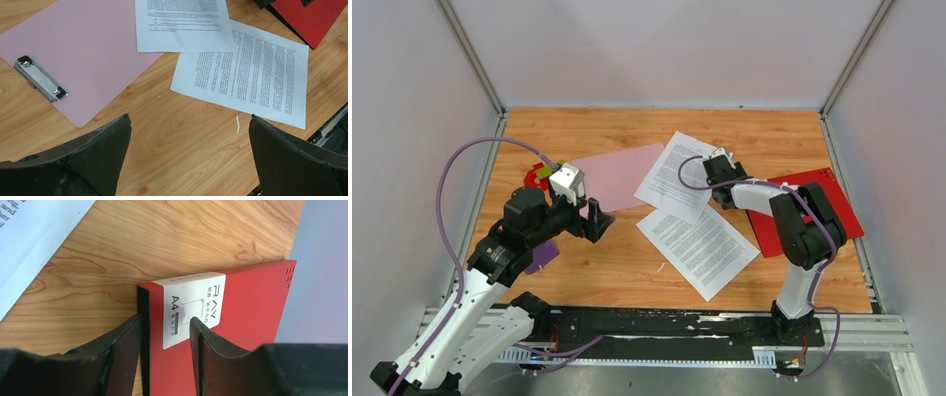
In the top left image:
<question>Can the hand, opened 80 mm, get around the metal clip at [38, 78]? Yes or no?</question>
<answer>Yes.</answer>
<question>longest dimension the metal clip at [38, 78]
(Unit: millimeters)</question>
<answer>That's around 100 mm.</answer>
<question>So how far away from us is the pink clipboard at [82, 49] in this picture? (Unit: millimeters)</question>
<answer>I'd estimate 378 mm.</answer>
